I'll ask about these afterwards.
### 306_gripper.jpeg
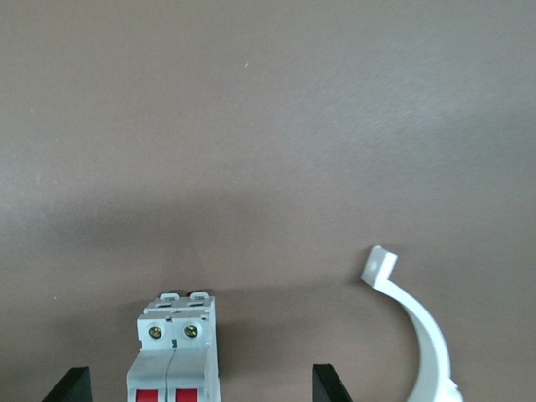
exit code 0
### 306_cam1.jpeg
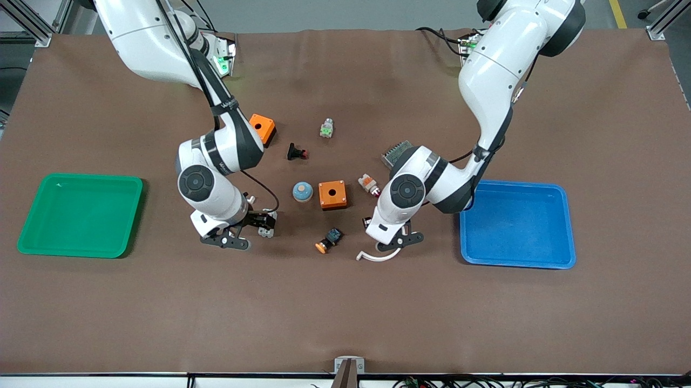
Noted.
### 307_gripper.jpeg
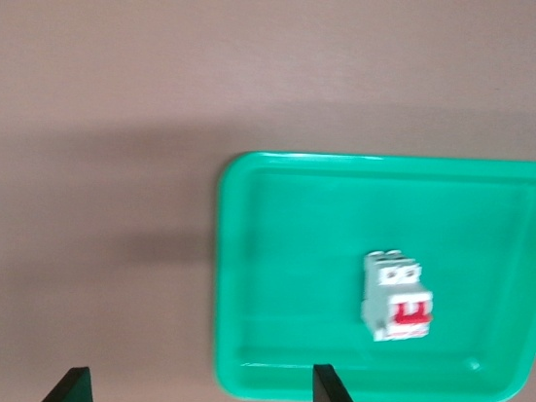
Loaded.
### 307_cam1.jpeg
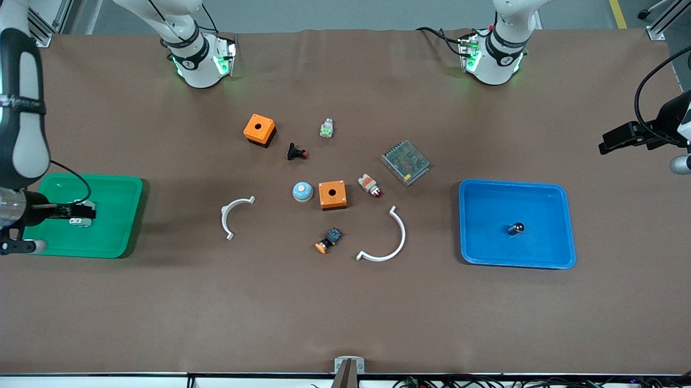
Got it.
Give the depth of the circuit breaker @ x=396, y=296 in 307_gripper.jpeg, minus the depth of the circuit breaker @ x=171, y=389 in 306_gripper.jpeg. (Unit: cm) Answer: 16.7
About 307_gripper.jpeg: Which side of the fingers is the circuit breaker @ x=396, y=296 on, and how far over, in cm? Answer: right 16.1
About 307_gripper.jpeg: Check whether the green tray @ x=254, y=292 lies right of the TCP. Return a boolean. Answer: true
